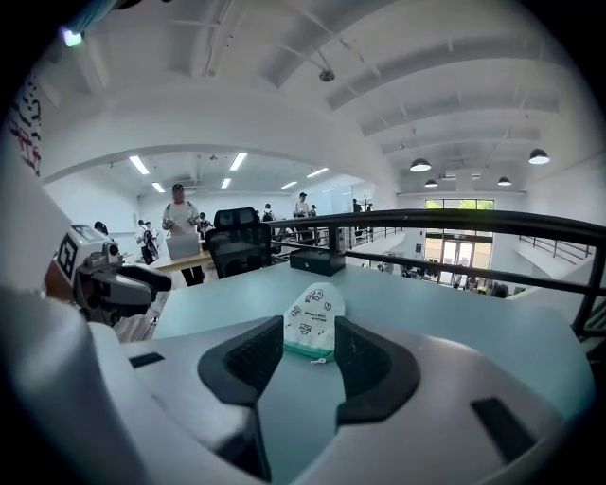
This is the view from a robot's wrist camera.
Prompt: i need the depth for the point at (405, 162)
Response: It's 4.40 m away.

Prompt: Checking: how far is the point at (255, 138) from my camera right now?
Response: 1.90 m, roughly.

Prompt: Where in the image can you see the pouch?
Response: (315, 322)

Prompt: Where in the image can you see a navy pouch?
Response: This photo doesn't show any navy pouch.

